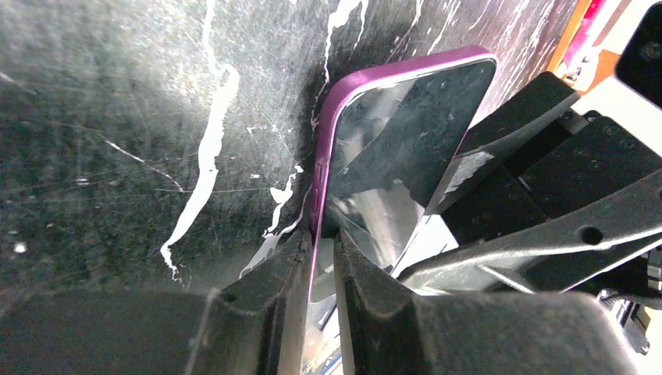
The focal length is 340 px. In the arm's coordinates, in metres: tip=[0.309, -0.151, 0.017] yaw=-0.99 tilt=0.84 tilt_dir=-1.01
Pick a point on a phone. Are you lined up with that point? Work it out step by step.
Phone: pixel (398, 108)
Going straight down, the gripper lands at: (310, 224)
Offset right in the picture ≈ 0.025 m
Offset up in the picture ≈ 0.059 m
Picture right, in the arm's axes = (cos(yaw), sin(yaw)) = (cos(-0.99), sin(-0.99)) = (0.549, -0.836)
Picture up, in the arm's axes = (-sin(yaw), cos(yaw)) = (0.836, 0.549)
Move = offset right * picture right + offset up * picture up = 0.025 * (0.549, -0.836) + 0.059 * (0.836, 0.549) = (0.063, 0.011) m
New position = tip + move = (0.309, -0.151) + (0.063, 0.011) = (0.372, -0.140) m
Distance to move = sqrt(0.063^2 + 0.011^2) = 0.064 m
Lined up (within 0.02 m)? 0.064 >= 0.02, so no
